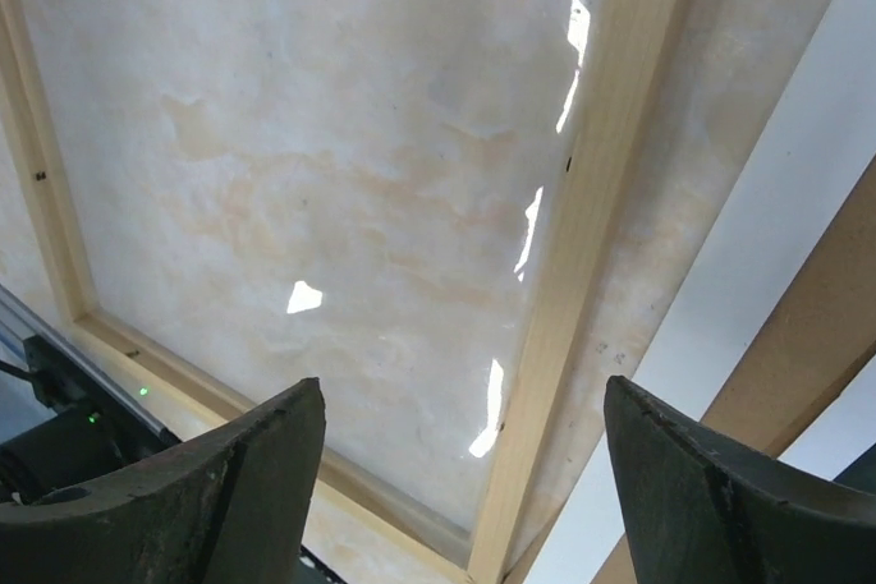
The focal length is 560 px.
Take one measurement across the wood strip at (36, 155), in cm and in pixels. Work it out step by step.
Actual size ≈ 2.5 cm
Opposite edges: (15, 162), (58, 150)
Size in pixels = sqrt((58 - 15)^2 + (162 - 150)^2) = 45 px
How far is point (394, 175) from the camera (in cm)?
20.4
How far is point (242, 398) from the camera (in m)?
0.323
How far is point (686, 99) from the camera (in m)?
0.145
